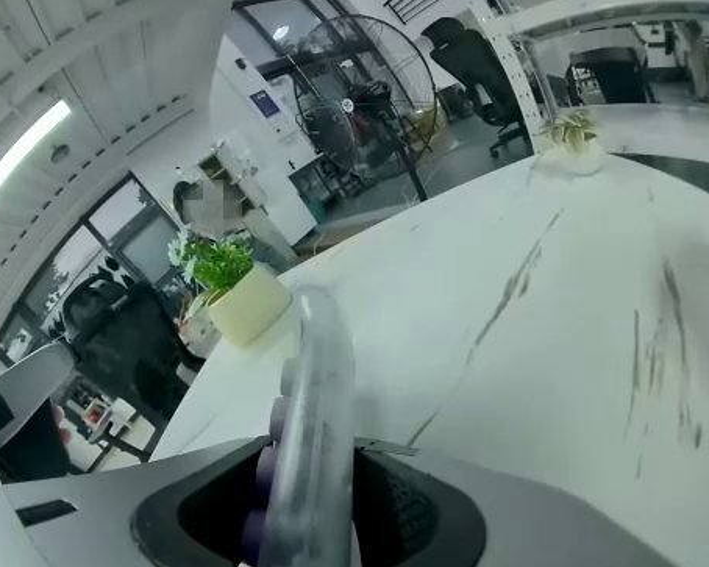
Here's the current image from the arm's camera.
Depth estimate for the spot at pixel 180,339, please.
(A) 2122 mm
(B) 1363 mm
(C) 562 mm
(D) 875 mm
(D)
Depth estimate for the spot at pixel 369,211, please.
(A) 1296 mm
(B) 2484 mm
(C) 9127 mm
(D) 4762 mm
(B)
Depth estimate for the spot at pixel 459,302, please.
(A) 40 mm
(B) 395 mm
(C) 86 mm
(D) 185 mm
(D)
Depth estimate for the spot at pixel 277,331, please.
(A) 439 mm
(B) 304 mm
(B)
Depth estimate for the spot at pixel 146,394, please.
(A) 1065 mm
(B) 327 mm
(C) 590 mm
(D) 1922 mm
(C)
